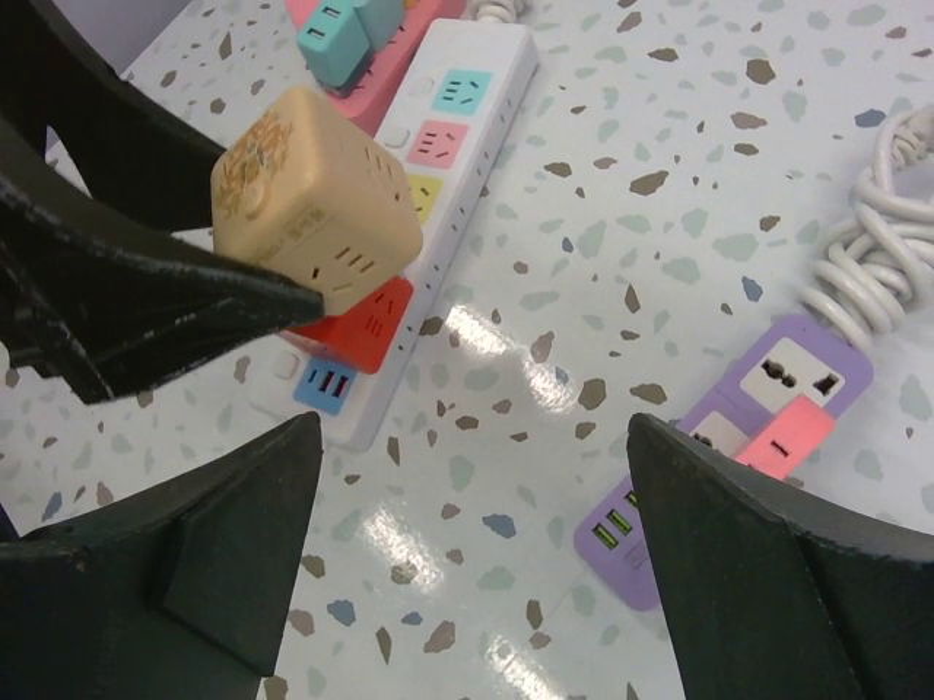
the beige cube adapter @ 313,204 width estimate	7 centimetres
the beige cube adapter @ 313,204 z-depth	19 centimetres
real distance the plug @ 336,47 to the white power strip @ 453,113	9 centimetres
